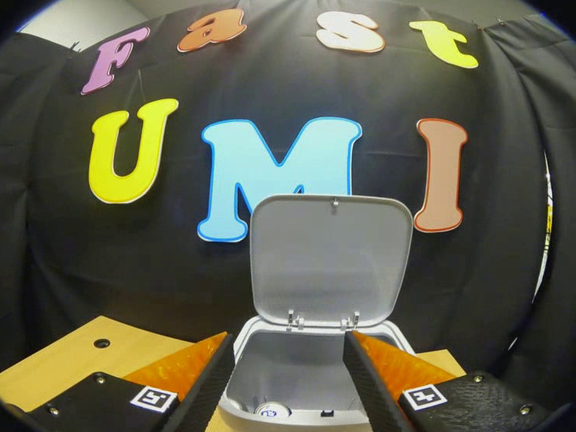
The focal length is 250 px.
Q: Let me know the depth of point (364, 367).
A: The range from the camera to point (364, 367) is 9.5 cm.
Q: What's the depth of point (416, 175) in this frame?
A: The depth of point (416, 175) is 45.8 cm.
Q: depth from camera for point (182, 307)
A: Point (182, 307) sits 53.6 cm from the camera.
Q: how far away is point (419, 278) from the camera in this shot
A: In camera coordinates, point (419, 278) has a depth of 50.6 cm.
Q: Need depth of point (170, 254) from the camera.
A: The distance from the camera to point (170, 254) comes out to 51.4 cm.
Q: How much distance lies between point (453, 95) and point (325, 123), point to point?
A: distance from point (453, 95) to point (325, 123) is roughly 35.8 cm
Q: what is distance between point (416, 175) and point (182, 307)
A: Point (416, 175) and point (182, 307) sit about 64.7 cm from each other.
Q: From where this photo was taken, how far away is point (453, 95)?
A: In this image, the depth of point (453, 95) is roughly 43.1 cm.
